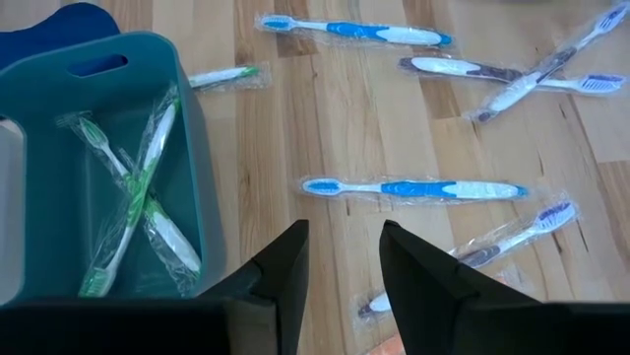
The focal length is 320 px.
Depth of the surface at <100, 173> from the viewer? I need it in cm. 28.8 cm
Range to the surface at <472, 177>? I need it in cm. 27.1 cm
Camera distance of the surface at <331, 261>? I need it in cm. 25.9 cm
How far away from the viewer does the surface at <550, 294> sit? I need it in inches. 9.5 in
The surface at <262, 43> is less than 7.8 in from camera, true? no
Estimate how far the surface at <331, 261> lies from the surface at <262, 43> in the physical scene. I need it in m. 0.221 m
